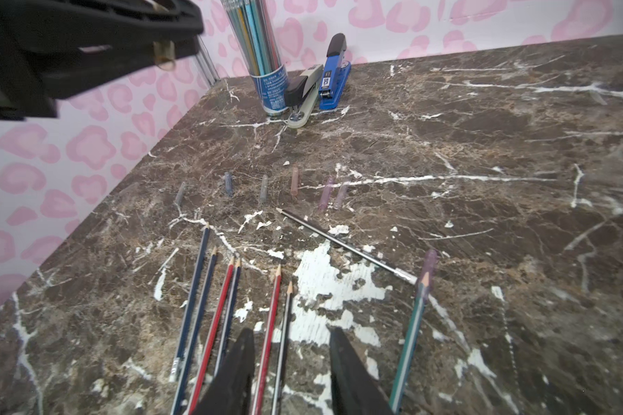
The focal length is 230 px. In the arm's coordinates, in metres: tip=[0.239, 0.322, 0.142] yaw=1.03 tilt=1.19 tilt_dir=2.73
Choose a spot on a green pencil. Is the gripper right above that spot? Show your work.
Green pencil: pixel (414, 323)
Where the gripper would land: (339, 381)
Error right in the image ≈ 0.067 m
Error up in the image ≈ 0.036 m
Image right, in the arm's axes = (cos(yaw), sin(yaw)) = (cos(1.03), sin(1.03)) = (0.515, 0.857)
Image up, in the arm's axes = (-sin(yaw), cos(yaw)) = (-0.857, 0.515)
Move = error right × image right + error up × image up = 0.067 × (0.515, 0.857) + 0.036 × (-0.857, 0.515) = (0.004, 0.076) m
Goal = tip + move = (0.239, 0.322) + (0.004, 0.076) = (0.243, 0.398) m
Length of the move = √(0.004² + 0.076²) = 0.076 m
Lined up (within 0.02 m)? 0.076 ≥ 0.02, so no
